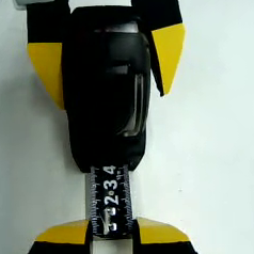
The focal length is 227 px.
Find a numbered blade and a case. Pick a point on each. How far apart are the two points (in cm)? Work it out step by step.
Numbered blade: at (110, 196), depth ≈ 12.4 cm
Case: at (108, 93), depth ≈ 10.4 cm
Offset in the image plane ≈ 5.7 cm
Depth offset = 12.4 − 10.4 = 2.0 cm
Total distance = √(offset in the image plane² + depth offset²) = √(5.7² + 2.0²) = 6.0 cm
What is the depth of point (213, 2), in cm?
31.0
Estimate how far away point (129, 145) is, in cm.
12.4
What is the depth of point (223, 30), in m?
0.253
